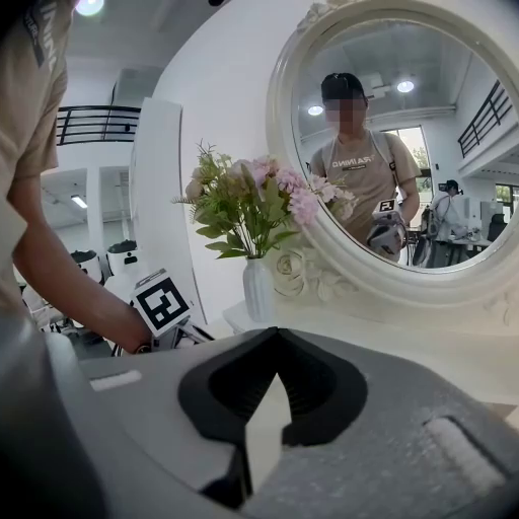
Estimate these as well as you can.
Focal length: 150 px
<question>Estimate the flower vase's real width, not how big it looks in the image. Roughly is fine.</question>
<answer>52 mm</answer>
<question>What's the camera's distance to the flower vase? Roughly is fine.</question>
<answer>268 mm</answer>
